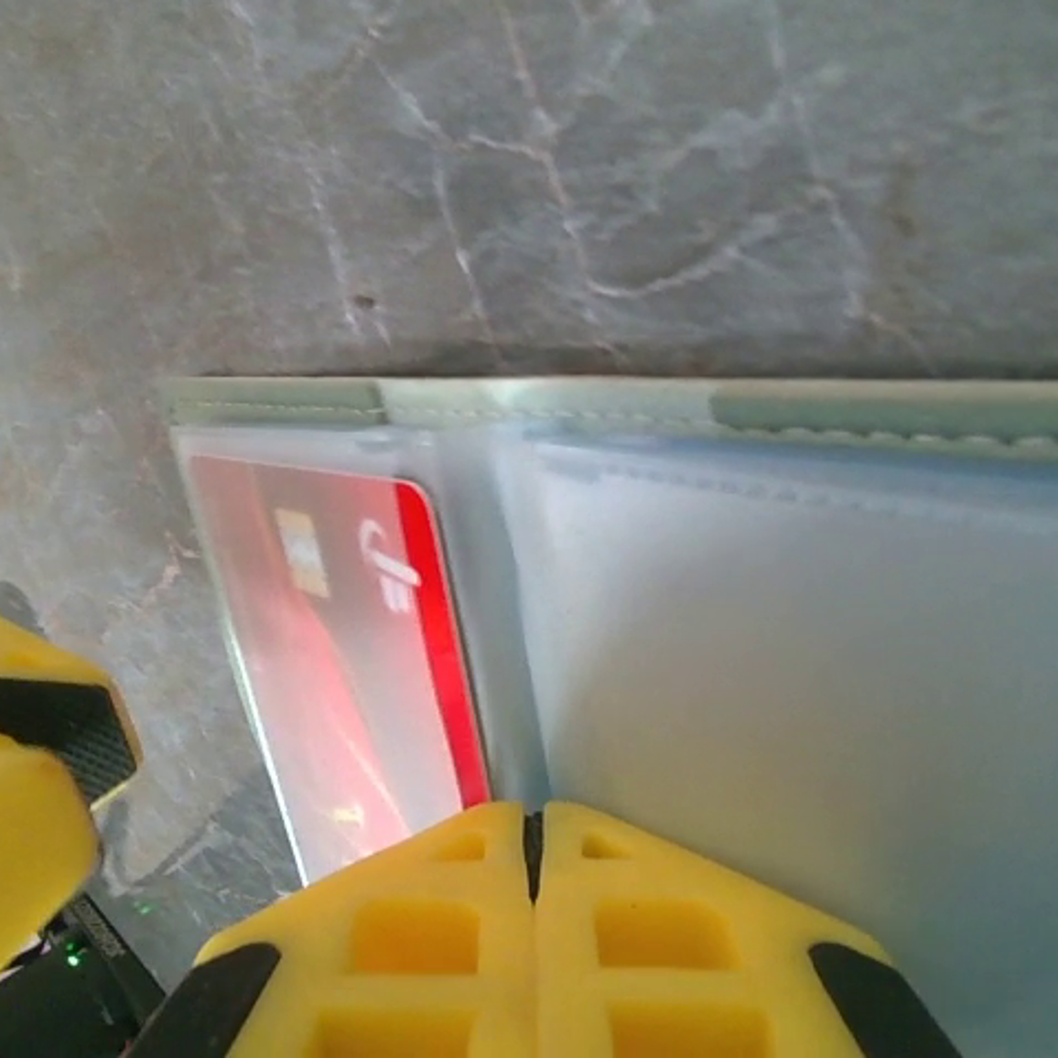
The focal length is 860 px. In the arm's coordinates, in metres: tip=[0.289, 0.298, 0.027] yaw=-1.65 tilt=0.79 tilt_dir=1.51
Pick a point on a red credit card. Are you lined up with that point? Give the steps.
Red credit card: pixel (327, 560)
Going straight down, the gripper lands at: (584, 813)
Offset right in the picture: about -0.045 m
Offset up in the picture: about 0.015 m
Picture right, in the arm's axes = (cos(yaw), sin(yaw)) = (cos(-1.65), sin(-1.65)) = (-0.079, -0.997)
Picture up, in the arm's axes = (-sin(yaw), cos(yaw)) = (0.997, -0.079)
Move = offset right * picture right + offset up * picture up = -0.045 * (-0.079, -0.997) + 0.015 * (0.997, -0.079) = (0.019, 0.044) m
Goal = tip + move = (0.289, 0.298) + (0.019, 0.044) = (0.308, 0.342) m
Distance to move = sqrt(0.019^2 + 0.044^2) = 0.048 m
Lined up (within 0.02 m)? 0.048 >= 0.02, so no
